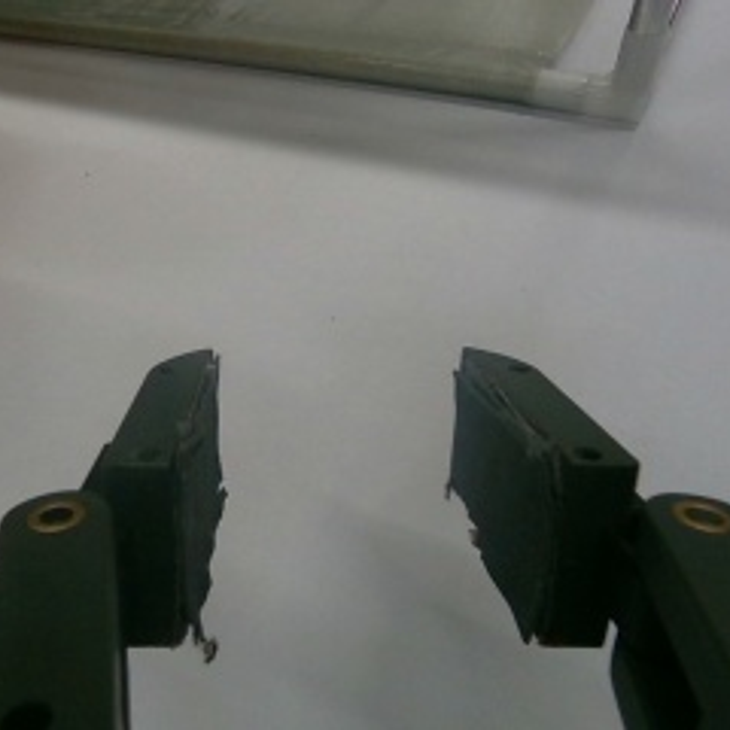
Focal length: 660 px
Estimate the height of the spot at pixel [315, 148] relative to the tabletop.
It's 0 millimeters up.
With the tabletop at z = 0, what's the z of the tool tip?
The tips are 39 millimeters up.
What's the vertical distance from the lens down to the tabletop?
The camera is at 132 millimeters.
